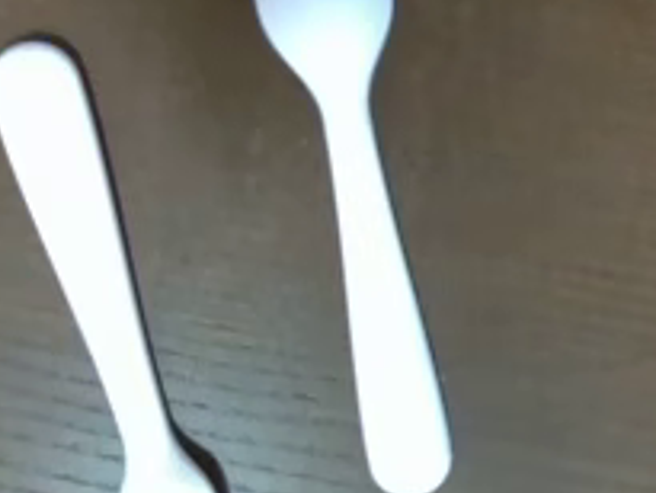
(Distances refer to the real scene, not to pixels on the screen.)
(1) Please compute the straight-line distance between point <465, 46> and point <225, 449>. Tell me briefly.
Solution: Between point <465, 46> and point <225, 449>, the distance is 12.2cm.
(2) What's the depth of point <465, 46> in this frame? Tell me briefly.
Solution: Point <465, 46> is at a depth of 26.9cm.
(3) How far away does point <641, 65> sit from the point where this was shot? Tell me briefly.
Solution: The distance between the lens and point <641, 65> is 27.1cm.
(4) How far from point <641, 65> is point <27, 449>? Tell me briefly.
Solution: From point <27, 449> to point <641, 65> it is 18.8cm.
